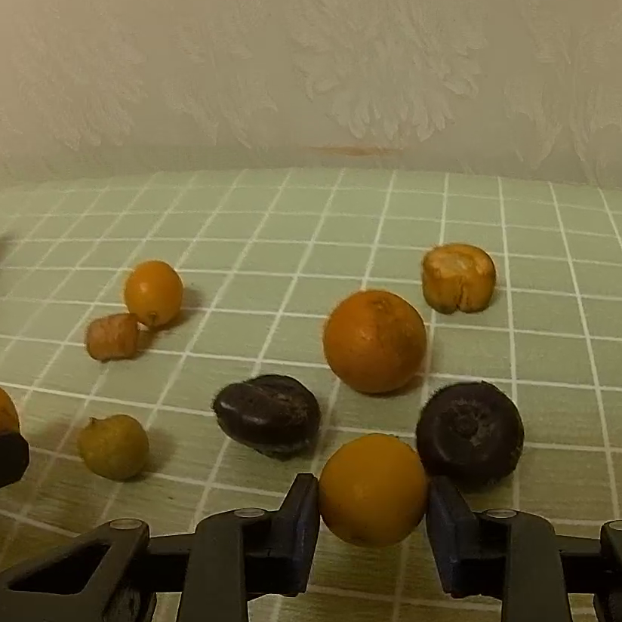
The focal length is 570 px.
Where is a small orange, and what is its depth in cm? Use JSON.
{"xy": [372, 334], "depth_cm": 22.1}
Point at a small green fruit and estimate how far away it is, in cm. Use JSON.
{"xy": [112, 446], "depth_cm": 19.5}
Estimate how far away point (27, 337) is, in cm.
27.7
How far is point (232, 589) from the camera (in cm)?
7.2
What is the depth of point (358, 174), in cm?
39.7
